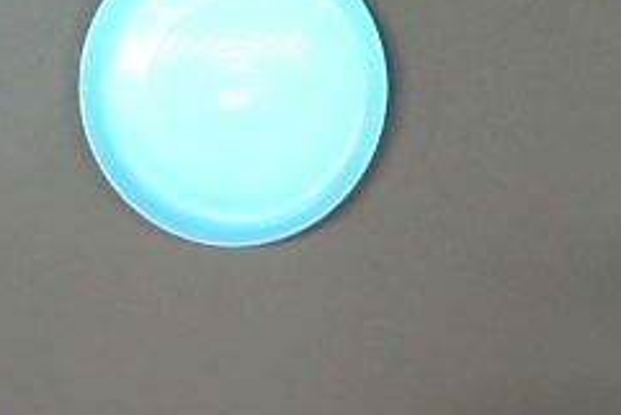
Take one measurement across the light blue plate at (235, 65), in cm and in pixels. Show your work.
Real size ≈ 18.3 cm
Opposite edges: (81, 87), (385, 87)
Size in pixels = 385 − 81 = 304 px
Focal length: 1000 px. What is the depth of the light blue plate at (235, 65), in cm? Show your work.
Distance = focal length × real size / size in pixels = 1000 × 18.3 / 304 = 60.2 cm
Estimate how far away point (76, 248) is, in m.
0.64
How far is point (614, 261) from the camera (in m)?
0.60
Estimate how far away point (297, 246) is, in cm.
62.2
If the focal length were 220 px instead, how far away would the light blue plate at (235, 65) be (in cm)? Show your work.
Distance = focal length × real size / size in pixels = 220 × 18.3 / 304 = 13.2 cm
